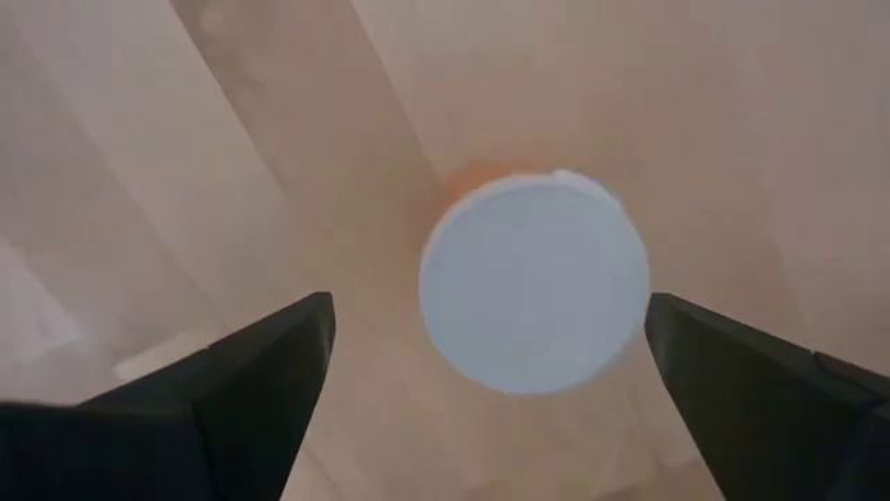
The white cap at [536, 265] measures 4.3 centimeters across.
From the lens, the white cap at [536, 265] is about 8.6 centimeters away.
